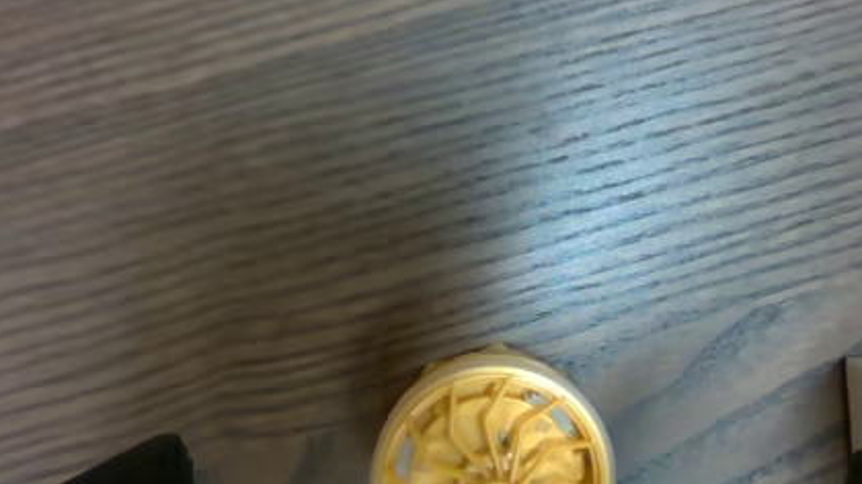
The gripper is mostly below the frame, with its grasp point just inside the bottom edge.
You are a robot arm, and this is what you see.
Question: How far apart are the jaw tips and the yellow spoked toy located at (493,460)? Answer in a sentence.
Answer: From the fingertips, the distance to the yellow spoked toy located at (493,460) comes to 4.8 cm.

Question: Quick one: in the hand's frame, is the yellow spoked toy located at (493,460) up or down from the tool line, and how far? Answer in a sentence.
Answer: In the gripper's frame, the vertical correction needed to align with the yellow spoked toy located at (493,460) is 3.3 cm down.

